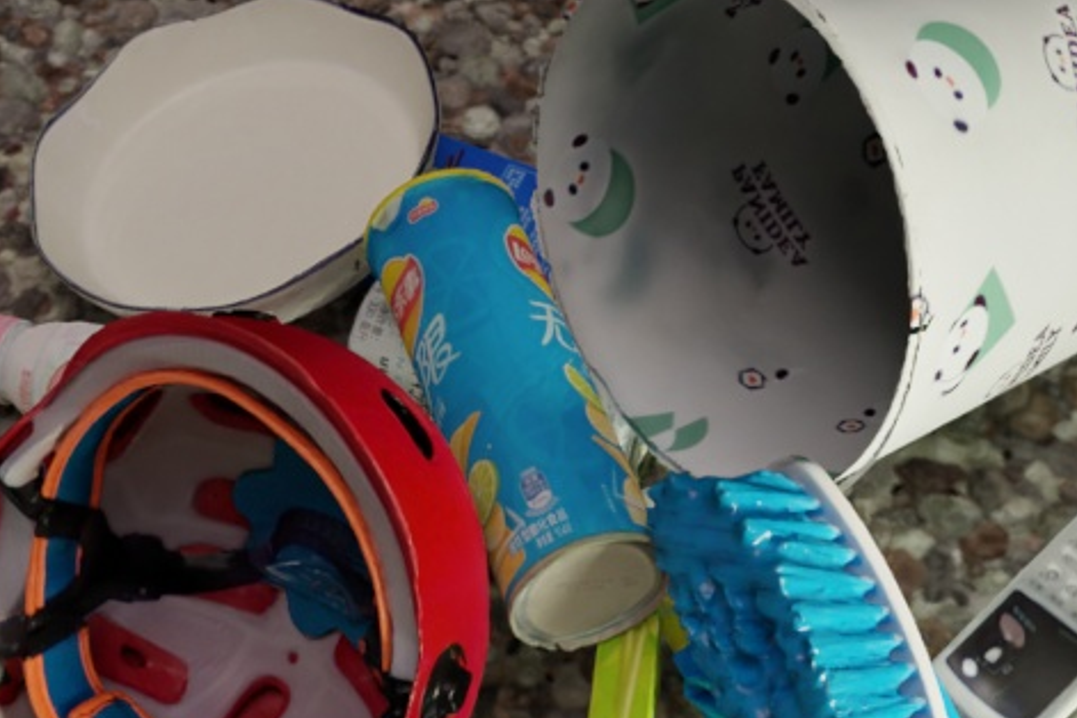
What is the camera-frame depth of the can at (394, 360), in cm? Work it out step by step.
Opposite edges: (353, 319), (648, 484)
Actual size parallel to the image plane: about 15.5 cm
Size in pixels = sqrt((648 - 353)^2 + (484 - 319)^2) = 338 px
Focal length: about 2100 px
Depth = focal length * actual size / size in pixels = 2100 * 15.5 / 338 = 96.3 cm
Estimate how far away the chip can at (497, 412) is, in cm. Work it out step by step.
Opposite edges: (424, 172), (613, 639)
Actual size parallel to the image plane: about 20.8 cm
Size in pixels = sqrt((613 - 424)^2 + (639 - 172)^2) = 504 px
Depth = focal length * actual size / size in pixels = 2100 * 20.8 / 504 = 86.7 cm
